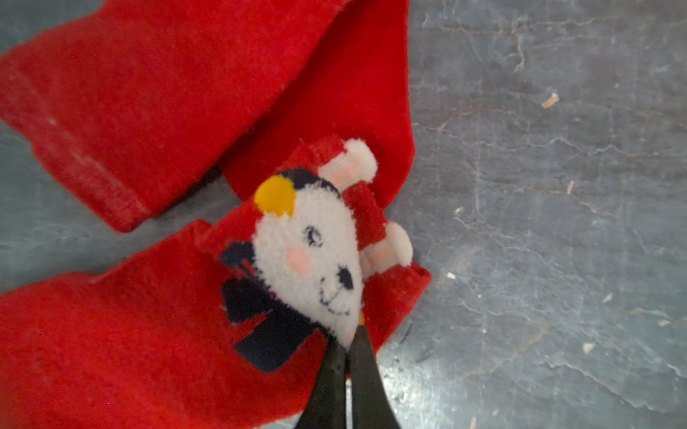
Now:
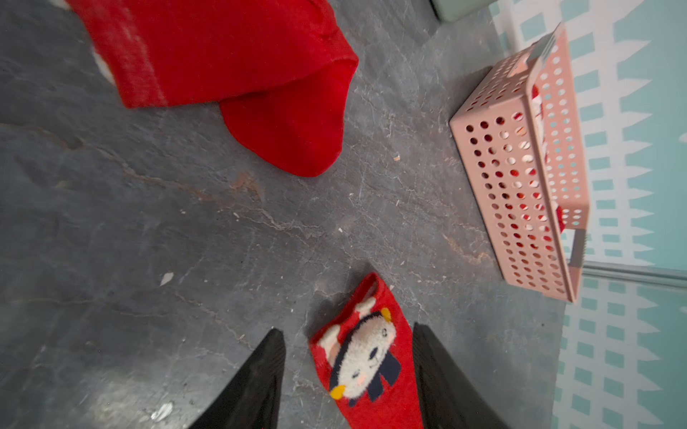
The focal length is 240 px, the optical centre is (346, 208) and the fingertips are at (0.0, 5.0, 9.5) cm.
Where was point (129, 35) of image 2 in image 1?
[81, 160]
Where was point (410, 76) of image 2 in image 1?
out of view
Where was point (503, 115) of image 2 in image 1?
out of view
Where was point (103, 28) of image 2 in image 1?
[62, 167]
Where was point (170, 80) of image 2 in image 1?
[141, 185]
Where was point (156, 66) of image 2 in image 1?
[120, 178]
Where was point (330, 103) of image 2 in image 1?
[378, 74]
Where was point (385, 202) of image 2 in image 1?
[538, 197]
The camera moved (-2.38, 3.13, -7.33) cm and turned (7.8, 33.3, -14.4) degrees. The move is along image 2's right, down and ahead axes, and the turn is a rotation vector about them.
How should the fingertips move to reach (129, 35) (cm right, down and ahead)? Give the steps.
Same point in image 1: (81, 160)
Lens distortion: small
Without the rotation = (81, 160) rotated by (-7.8, -33.3, 14.4) degrees = (-829, -156)
Parallax in x = -829 − 129 = -958 px
Pixels from centre = -829 − 346 = -1175 px
Depth = (focal length × move right − pixels from centre × move ahead) ÷ parallax = (240 × (-2.38) − (-1175) × (-7.33)) ÷ (-958) = (-571.2 − 8612.75) ÷ (-958) = -9183.95 ÷ (-958) = 9.6 cm
Right of the camera ≈ -8.7 cm
Down from the camera ≈ -6.5 cm
Offset = (right, down, depth) − fingertips = (-8.7, -6.5, 9.6) − (0.0, 5.0, 9.5) = (-8.7, -11.5, 0.1) cm
Is that point where the fingertips would close? no
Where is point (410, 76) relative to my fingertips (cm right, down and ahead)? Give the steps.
Same point in image 1: out of view, so can't triangulate
Depth ≈ 24.1 cm
Right of the camera ≈ 6.4 cm
Down from the camera ≈ -12.4 cm
Offset = (right, down, depth) − fingertips = (6.4, -12.4, 24.1) − (0.0, 5.0, 9.5) = (6.4, -17.4, 14.6) cm
Is that point where the fingertips would close? no
